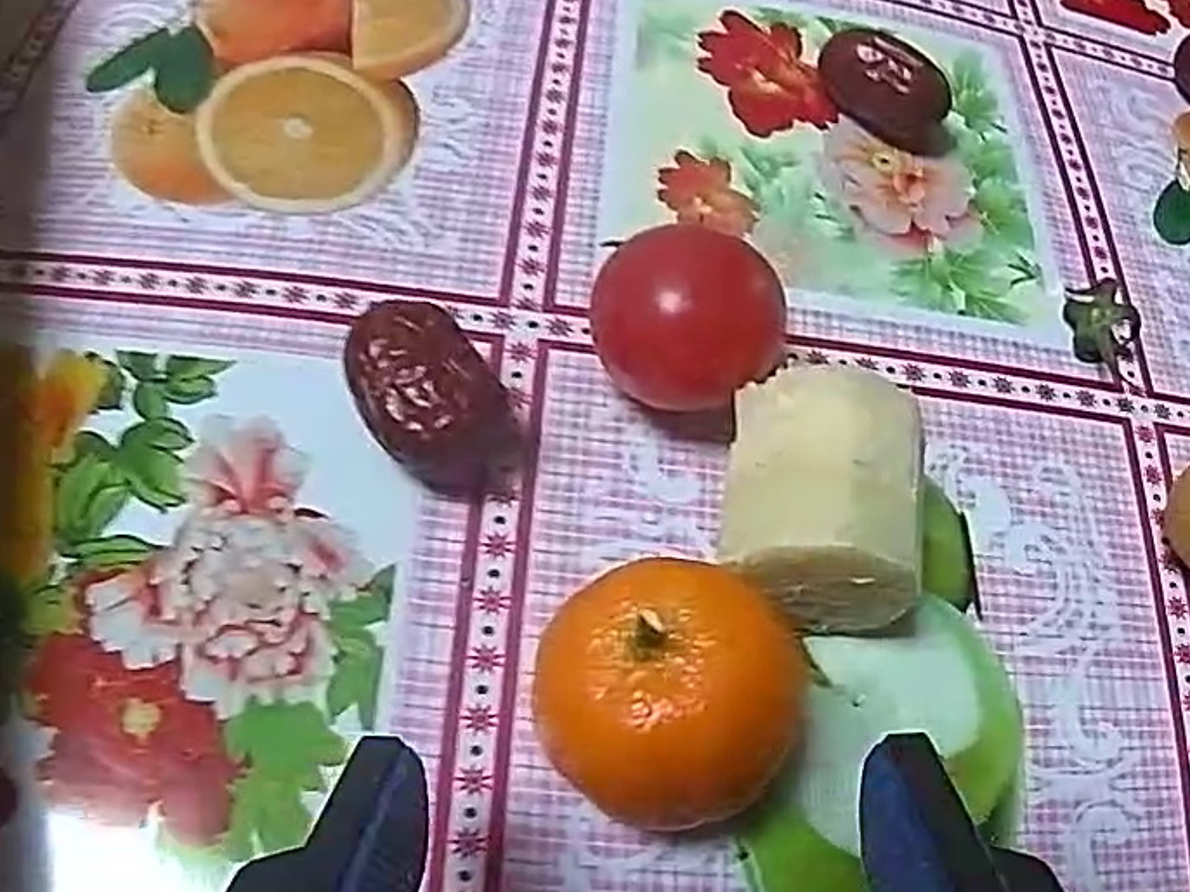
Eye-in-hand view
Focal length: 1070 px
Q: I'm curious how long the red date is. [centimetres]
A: ~3.2 centimeters.
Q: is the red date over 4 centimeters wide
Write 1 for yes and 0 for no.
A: 0
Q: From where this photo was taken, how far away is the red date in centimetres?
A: ~15.8 centimeters.
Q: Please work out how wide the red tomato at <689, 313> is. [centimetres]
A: ~3.1 centimeters.
